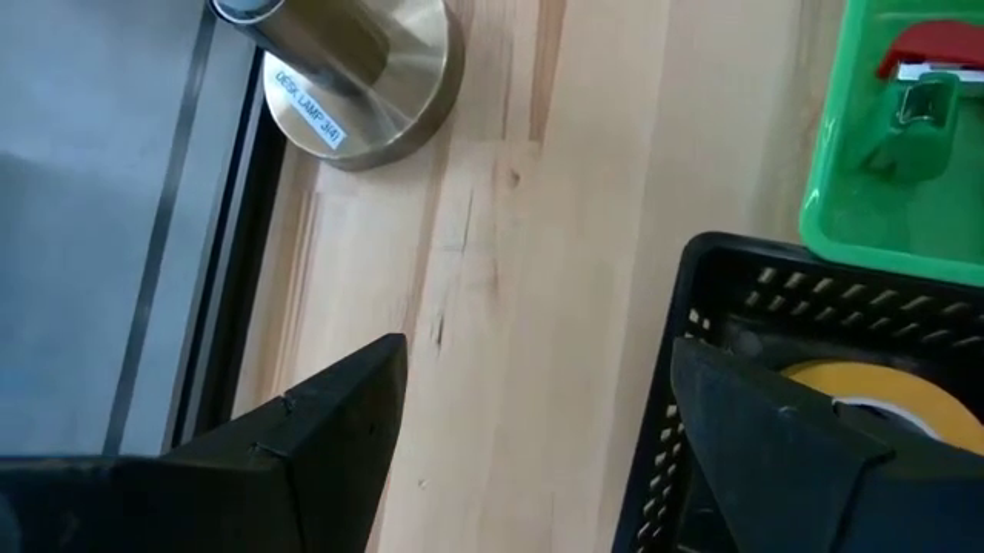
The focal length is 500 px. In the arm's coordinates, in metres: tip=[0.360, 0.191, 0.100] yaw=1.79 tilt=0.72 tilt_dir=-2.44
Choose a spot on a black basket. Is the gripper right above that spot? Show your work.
Black basket: pixel (787, 307)
Where the gripper would land: (614, 390)
Gap right in the picture ≈ 0.060 m
Gap up in the picture ≈ 0.024 m
Picture right, in the arm's axes = (cos(yaw), sin(yaw)) = (cos(1.79), sin(1.79)) = (-0.217, 0.976)
Picture up, in the arm's axes = (-sin(yaw), cos(yaw)) = (-0.976, -0.217)
Move = gap right × picture right + gap up × picture up = 0.060 × (-0.217, 0.976) + 0.024 × (-0.976, -0.217) = (-0.036, 0.053) m
Target = tip + move = (0.360, 0.191) + (-0.036, 0.053) = (0.324, 0.244) m
Distance to move = √((-0.036)² + 0.053²) = 0.064 m
Lined up (within 0.02 m)? 0.064 ≥ 0.02, so no
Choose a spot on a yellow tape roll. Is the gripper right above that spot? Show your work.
Yellow tape roll: pixel (886, 389)
Where the gripper would land: (614, 390)
Gap right in the picture ≈ 0.078 m
Gap up in the picture ≈ -0.003 m
Picture right, in the arm's axes = (cos(yaw), sin(yaw)) = (cos(1.79), sin(1.79)) = (-0.217, 0.976)
Picture up, in the arm's axes = (-sin(yaw), cos(yaw)) = (-0.976, -0.217)
Move = gap right × picture right + gap up × picture up = 0.078 × (-0.217, 0.976) + (-0.003) × (-0.976, -0.217) = (-0.014, 0.077) m
Target = tip + move = (0.360, 0.191) + (-0.014, 0.077) = (0.346, 0.268) m
Distance to move = √((-0.014)² + 0.077²) = 0.078 m
Lined up (within 0.02 m)? 0.078 ≥ 0.02, so no
